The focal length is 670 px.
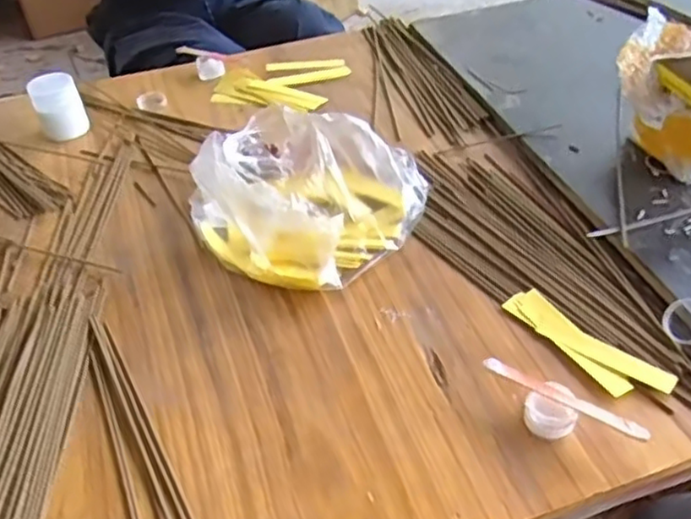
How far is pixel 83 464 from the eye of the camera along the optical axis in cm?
49.5

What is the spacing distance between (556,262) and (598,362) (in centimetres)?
11.7

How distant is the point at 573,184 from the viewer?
688mm

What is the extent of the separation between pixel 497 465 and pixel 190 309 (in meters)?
0.299

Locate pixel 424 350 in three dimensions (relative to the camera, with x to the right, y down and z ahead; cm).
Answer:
(6.6, 7.6, 56.1)

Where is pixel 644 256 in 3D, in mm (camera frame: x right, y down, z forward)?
(267, -3, 597)

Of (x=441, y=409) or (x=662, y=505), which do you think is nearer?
(x=662, y=505)

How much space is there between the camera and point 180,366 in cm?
56.0

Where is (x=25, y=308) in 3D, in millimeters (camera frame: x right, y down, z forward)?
(-291, 45, 608)

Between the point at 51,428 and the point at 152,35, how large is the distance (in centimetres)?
85.6

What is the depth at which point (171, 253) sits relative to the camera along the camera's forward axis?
0.665 metres

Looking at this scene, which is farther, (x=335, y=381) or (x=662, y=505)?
(x=335, y=381)

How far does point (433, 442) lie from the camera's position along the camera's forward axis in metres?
0.498

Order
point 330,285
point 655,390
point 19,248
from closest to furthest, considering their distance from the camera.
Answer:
point 655,390, point 330,285, point 19,248

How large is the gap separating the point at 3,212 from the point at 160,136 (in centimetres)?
19.9

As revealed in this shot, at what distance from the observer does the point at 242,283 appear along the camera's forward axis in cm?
62.9

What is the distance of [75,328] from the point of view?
0.586 meters

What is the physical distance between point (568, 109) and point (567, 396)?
413 mm

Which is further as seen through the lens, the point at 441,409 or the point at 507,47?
the point at 507,47

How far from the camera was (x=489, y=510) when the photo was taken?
45.7cm

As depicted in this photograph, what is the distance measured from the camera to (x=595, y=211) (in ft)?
2.140

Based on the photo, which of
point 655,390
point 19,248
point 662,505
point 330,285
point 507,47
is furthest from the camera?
point 507,47

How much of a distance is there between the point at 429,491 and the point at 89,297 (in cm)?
35.2
